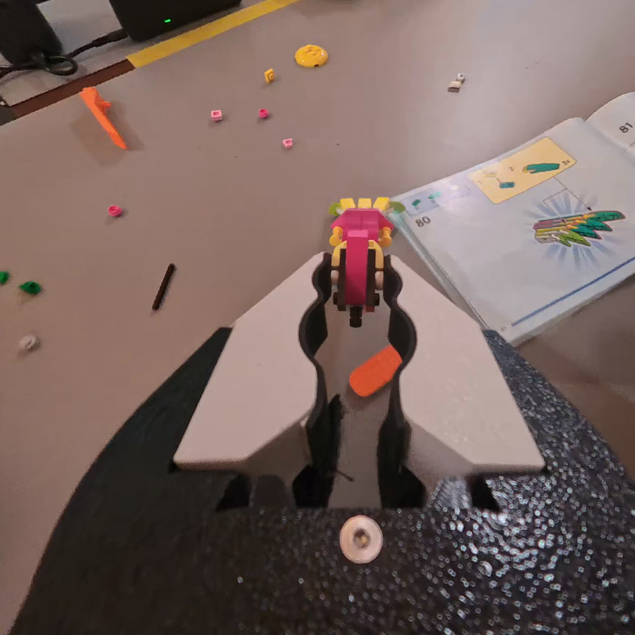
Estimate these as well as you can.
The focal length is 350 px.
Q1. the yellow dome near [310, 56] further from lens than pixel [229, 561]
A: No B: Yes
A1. B: Yes

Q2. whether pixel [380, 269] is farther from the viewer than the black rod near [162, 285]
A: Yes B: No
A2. B: No

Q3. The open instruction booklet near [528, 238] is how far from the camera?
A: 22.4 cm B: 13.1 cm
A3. A: 22.4 cm

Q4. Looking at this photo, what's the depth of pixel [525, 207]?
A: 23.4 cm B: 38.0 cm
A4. A: 23.4 cm

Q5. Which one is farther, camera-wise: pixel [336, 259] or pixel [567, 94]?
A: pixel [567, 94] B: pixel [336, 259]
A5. A: pixel [567, 94]

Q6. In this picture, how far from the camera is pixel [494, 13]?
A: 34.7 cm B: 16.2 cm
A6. A: 34.7 cm

